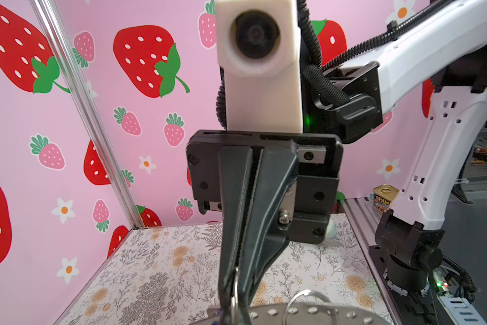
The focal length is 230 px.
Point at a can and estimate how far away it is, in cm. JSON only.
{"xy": [381, 199], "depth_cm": 64.1}
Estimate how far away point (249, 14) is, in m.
0.096
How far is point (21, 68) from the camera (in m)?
0.560
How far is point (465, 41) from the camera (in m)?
0.263
